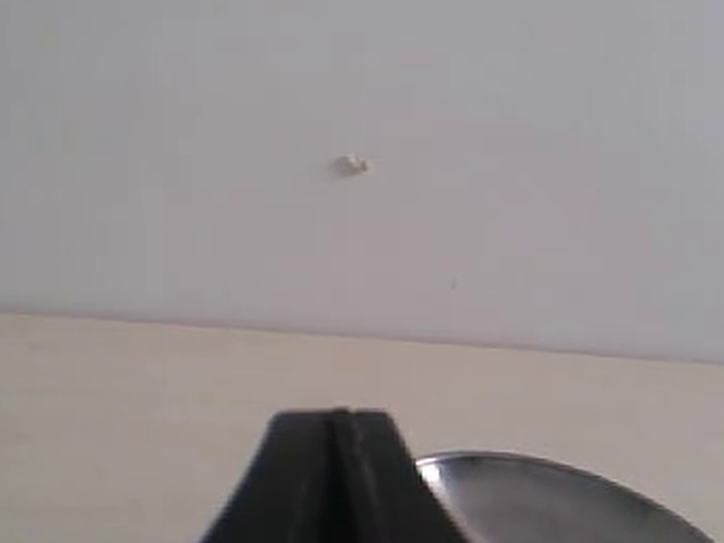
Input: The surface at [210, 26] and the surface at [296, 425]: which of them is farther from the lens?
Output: the surface at [210, 26]
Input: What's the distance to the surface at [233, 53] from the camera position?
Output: 0.637 metres
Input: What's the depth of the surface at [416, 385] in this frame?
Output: 0.685 metres
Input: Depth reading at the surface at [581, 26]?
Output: 0.669 metres
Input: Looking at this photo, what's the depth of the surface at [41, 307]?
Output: 0.688 metres
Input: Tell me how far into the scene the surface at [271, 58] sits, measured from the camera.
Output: 0.642 metres
